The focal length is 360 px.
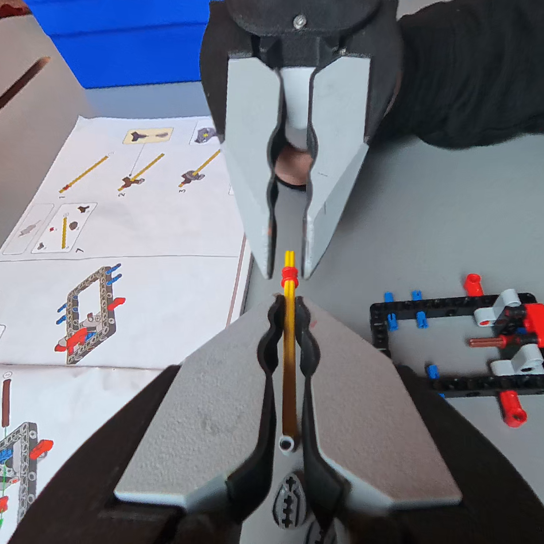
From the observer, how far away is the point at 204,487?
0.197 ft

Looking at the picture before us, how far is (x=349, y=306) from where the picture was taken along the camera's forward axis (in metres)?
0.211

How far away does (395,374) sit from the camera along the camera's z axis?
8.8 centimetres

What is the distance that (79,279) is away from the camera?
252 mm

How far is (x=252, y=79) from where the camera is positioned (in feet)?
0.594

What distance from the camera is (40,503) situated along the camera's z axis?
0.193 ft

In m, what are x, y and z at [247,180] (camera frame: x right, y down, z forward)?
(-0.010, -0.037, 0.168)

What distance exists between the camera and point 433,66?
26.8 centimetres

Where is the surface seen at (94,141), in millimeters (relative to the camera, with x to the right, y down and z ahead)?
(-163, -113, 368)

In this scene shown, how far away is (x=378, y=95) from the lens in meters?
0.172

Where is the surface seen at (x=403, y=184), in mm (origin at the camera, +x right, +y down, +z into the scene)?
(99, -61, 277)

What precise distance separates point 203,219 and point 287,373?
176mm

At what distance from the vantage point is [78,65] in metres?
0.433
